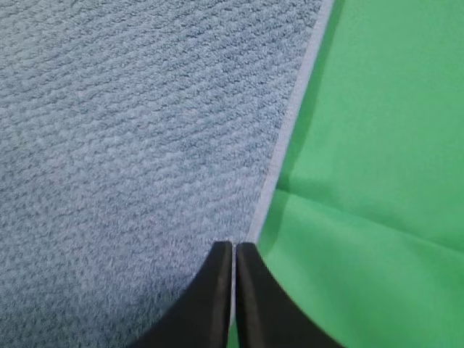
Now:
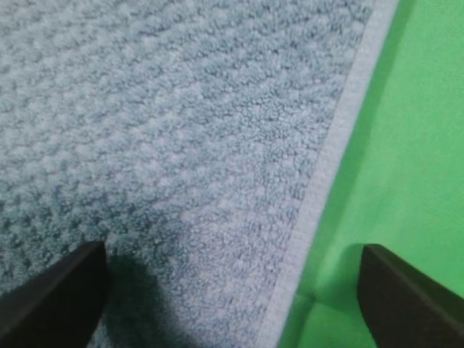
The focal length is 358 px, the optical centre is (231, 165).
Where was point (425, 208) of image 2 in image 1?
[350, 130]
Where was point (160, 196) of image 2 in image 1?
[197, 129]
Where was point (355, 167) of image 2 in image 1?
[310, 108]
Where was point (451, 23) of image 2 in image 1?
[359, 28]
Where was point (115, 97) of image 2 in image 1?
[172, 74]
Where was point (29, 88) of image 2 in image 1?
[120, 70]
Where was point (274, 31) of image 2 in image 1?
[262, 35]
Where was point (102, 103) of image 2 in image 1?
[164, 77]
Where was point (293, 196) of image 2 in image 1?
[275, 126]
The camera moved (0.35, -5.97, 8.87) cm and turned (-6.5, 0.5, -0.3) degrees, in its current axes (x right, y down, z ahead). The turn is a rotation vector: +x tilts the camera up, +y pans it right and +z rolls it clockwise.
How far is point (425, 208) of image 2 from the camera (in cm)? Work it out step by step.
In image 1: (350, 130)
Lens distortion: small
With the camera's turn undone = (350, 130) rotated by (6.5, -0.5, 0.3) degrees = (349, 89)
Shift in y = 89 − 208 = -119 px
Pixels from centre = 89 − 165 = -76 px
Depth = (focal length × move down − pixels from centre × move ahead) / shift = (358 × (-5.97) − (-76) × 8.87) / (-119) = (-2137.26 − (-674.12)) / (-119) = -1463.14 / (-119) = 12.3 cm
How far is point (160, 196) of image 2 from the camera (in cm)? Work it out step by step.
In image 1: (197, 129)
Lens distortion: small
With the camera's turn undone = (197, 129) rotated by (6.5, -0.5, 0.3) degrees = (193, 87)
Shift in y = 87 − 196 = -109 px
Pixels from centre = 87 − 165 = -78 px
Depth = (focal length × move down − pixels from centre × move ahead) / shift = (358 × (-5.97) − (-78) × 8.87) / (-109) = (-2137.26 − (-691.86)) / (-109) = -1445.4 / (-109) = 13.3 cm
